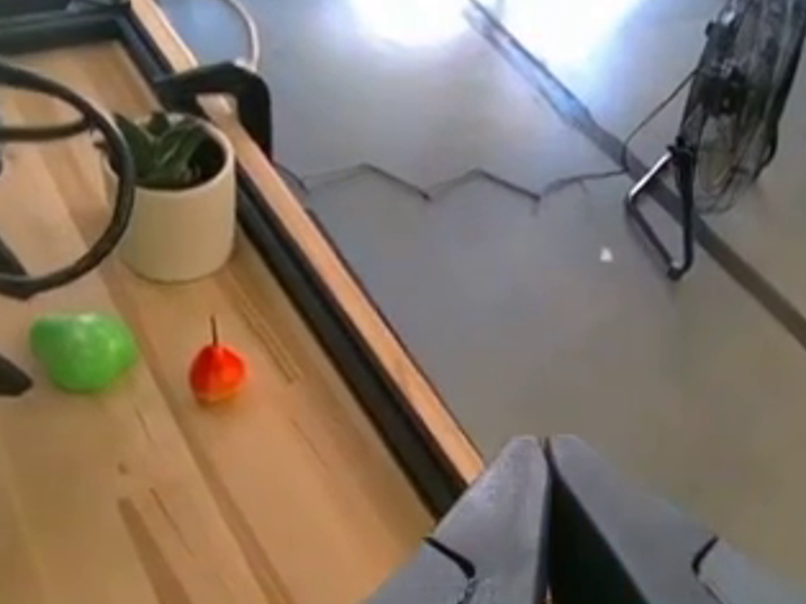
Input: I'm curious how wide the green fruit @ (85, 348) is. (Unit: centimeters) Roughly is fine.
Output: 5 centimeters
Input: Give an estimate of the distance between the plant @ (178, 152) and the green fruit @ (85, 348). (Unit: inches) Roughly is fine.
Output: 5 inches
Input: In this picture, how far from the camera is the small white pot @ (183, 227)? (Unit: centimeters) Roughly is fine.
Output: 49 centimeters
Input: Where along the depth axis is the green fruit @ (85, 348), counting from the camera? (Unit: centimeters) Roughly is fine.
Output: 46 centimeters
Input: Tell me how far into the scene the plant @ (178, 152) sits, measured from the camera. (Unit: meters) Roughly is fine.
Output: 0.49 meters
